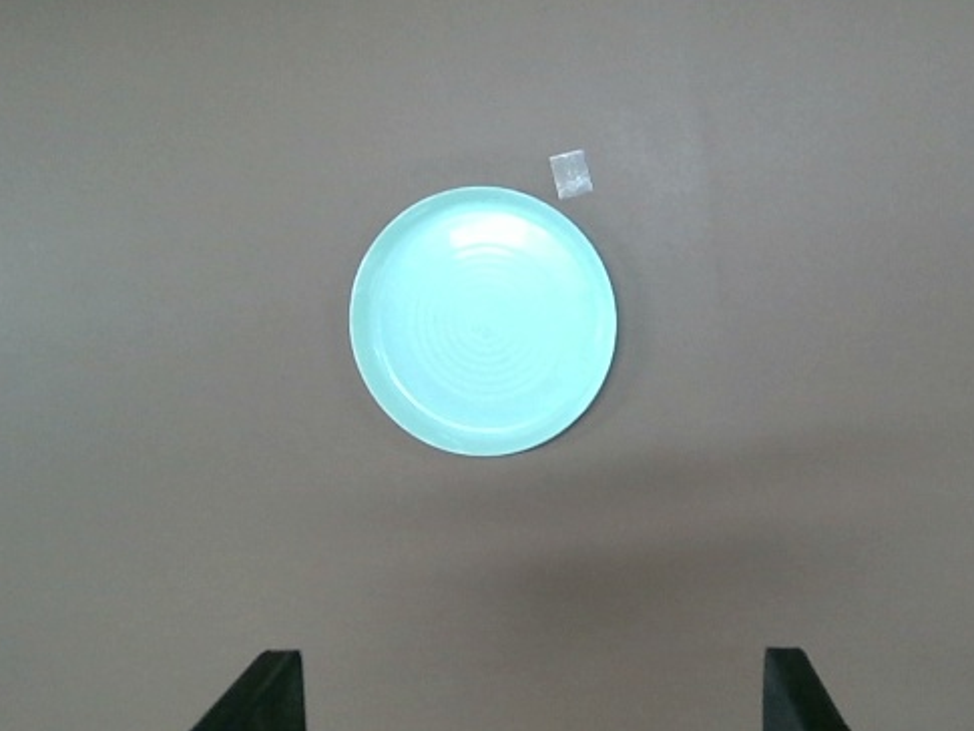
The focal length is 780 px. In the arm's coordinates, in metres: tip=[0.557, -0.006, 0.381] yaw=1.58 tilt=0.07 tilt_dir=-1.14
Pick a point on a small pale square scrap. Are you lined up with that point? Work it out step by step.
Small pale square scrap: pixel (573, 173)
Where the gripper would land: (607, 395)
Offset right in the picture ~ -0.022 m
Offset up in the picture ~ 0.153 m
Picture right, in the arm's axes = (cos(yaw), sin(yaw)) = (cos(1.58), sin(1.58)) = (-0.009, 1.000)
Picture up, in the arm's axes = (-sin(yaw), cos(yaw)) = (-1.000, -0.009)
Move = offset right * picture right + offset up * picture up = -0.022 * (-0.009, 1.000) + 0.153 * (-1.000, -0.009) = (-0.153, -0.023) m
New position = tip + move = (0.557, -0.006) + (-0.153, -0.023) = (0.404, -0.029) m
Length of the move = sqrt((-0.153)**2 + (-0.023)**2) = 0.155 m
Lined up (within 0.02 m)? 0.155 >= 0.02, so no
